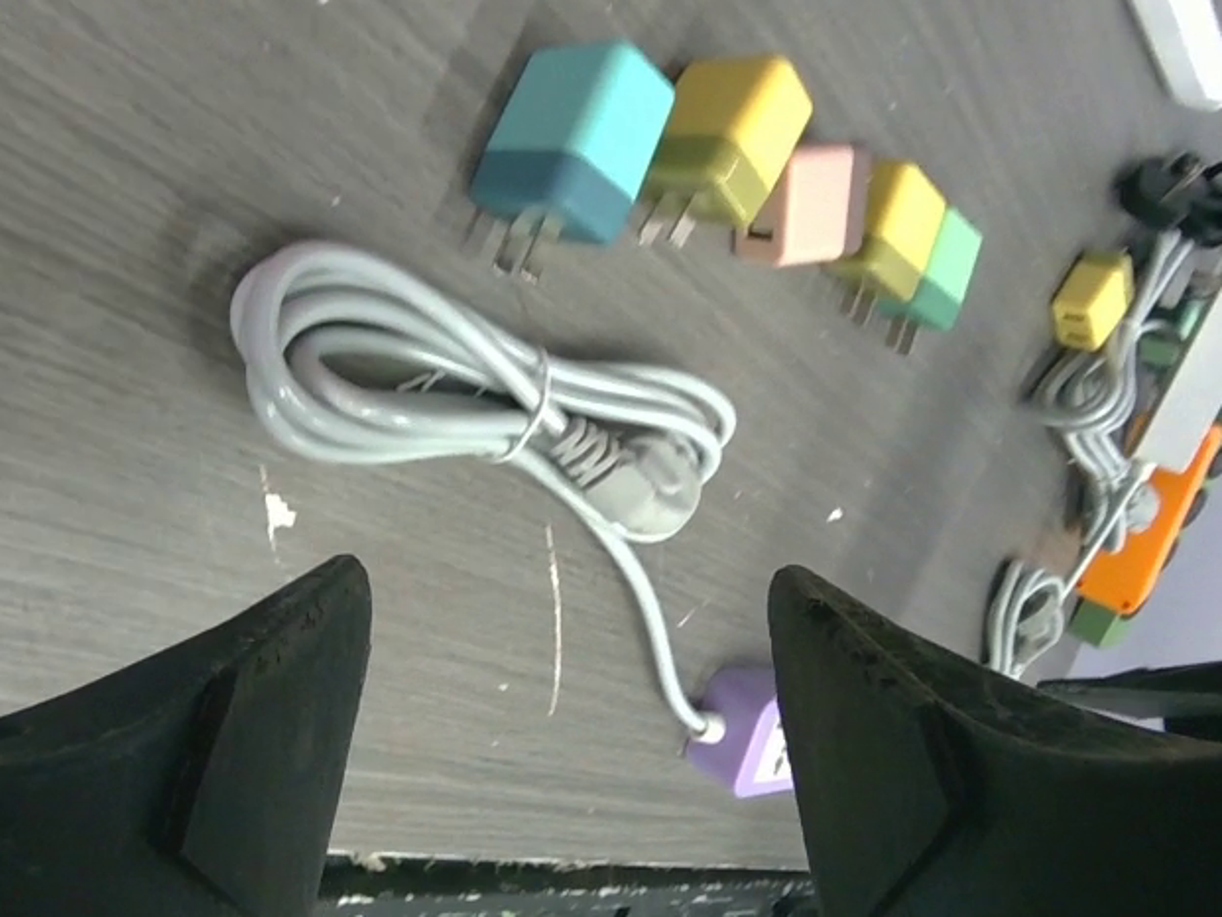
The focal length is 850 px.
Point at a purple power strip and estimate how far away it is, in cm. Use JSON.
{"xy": [744, 758], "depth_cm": 37.0}
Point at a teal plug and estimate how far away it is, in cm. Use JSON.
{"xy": [583, 119], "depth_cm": 20.7}
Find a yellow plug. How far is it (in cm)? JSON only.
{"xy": [1093, 296], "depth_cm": 48.8}
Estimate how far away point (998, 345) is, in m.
0.47
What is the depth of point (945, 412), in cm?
45.7
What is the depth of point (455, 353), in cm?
23.0
